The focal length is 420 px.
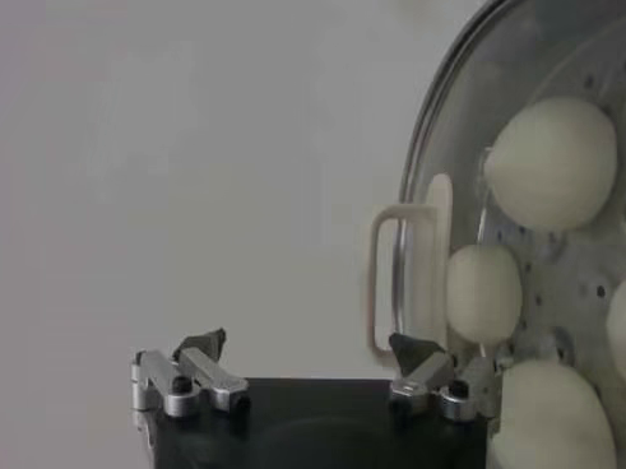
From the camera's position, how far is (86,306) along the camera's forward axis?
0.53m

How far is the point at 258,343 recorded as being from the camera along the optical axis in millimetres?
550

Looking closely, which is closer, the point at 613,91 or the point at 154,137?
the point at 613,91

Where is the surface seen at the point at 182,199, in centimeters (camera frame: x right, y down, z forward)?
(-17.0, -4.5, 53.9)

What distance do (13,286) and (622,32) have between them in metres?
0.64

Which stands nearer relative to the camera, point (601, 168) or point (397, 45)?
point (601, 168)

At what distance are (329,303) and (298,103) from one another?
0.27 meters

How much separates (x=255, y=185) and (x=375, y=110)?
18.7cm

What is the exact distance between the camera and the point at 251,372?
1.799 ft

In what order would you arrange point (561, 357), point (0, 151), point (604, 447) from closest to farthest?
1. point (604, 447)
2. point (561, 357)
3. point (0, 151)

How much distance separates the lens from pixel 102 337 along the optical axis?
1.741 feet

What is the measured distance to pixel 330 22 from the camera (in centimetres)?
54.9

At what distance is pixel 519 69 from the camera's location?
28.2cm

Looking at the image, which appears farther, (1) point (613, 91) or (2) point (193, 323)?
(2) point (193, 323)

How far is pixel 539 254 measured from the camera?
0.30 m

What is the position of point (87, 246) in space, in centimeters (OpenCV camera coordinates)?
(-29.1, 1.6, 52.4)

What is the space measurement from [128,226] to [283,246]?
0.20 m

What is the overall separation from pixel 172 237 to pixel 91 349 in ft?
0.59

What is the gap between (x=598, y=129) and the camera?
0.23 meters

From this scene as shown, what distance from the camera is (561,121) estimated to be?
239 mm

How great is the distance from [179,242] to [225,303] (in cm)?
10.0

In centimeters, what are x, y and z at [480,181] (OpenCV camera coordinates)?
(13.2, -4.2, 34.0)

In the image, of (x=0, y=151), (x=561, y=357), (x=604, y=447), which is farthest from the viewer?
(x=0, y=151)
